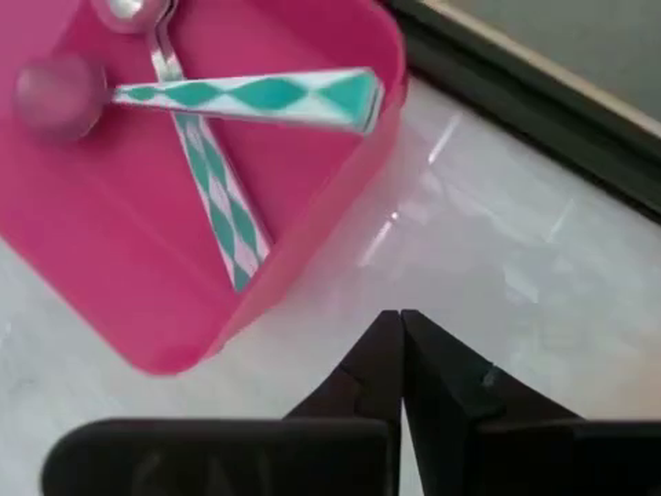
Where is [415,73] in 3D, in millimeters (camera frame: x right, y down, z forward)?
(35, -72, 182)

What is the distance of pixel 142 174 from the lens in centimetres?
21.1

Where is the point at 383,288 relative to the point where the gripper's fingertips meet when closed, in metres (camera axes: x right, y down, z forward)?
(0.006, -0.002, 0.079)

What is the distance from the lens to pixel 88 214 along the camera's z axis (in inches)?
8.00

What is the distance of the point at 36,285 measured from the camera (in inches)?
9.18

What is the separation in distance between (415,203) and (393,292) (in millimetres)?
38

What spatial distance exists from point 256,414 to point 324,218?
95mm

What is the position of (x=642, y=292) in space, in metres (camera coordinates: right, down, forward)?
(0.118, 0.017, 0.161)

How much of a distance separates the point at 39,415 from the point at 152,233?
116 millimetres

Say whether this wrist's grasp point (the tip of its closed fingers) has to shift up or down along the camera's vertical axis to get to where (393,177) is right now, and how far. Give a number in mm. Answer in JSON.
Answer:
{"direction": "up", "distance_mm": 49}

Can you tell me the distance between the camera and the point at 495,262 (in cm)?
17.5

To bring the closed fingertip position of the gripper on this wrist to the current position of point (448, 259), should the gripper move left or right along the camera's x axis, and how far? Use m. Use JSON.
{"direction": "right", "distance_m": 0.032}

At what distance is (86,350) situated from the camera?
0.225 metres

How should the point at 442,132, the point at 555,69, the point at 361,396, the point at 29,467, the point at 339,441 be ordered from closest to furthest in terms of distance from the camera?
the point at 339,441 < the point at 361,396 < the point at 555,69 < the point at 442,132 < the point at 29,467

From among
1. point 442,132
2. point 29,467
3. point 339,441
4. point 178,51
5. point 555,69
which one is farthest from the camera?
point 29,467

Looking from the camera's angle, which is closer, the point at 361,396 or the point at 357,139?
the point at 361,396

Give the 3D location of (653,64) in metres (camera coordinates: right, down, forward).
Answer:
(0.632, -0.360, 0.830)

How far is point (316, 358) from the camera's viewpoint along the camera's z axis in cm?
19.5

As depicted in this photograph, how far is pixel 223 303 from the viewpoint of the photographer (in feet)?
0.645

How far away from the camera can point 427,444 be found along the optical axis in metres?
0.079

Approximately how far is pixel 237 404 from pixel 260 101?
0.454ft

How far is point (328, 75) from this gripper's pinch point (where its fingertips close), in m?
0.067

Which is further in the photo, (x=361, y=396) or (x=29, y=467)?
(x=29, y=467)

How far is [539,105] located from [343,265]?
9.8cm

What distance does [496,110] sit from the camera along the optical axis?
6.60 inches

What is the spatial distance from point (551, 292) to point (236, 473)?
0.163m

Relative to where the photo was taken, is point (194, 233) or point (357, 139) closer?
point (357, 139)
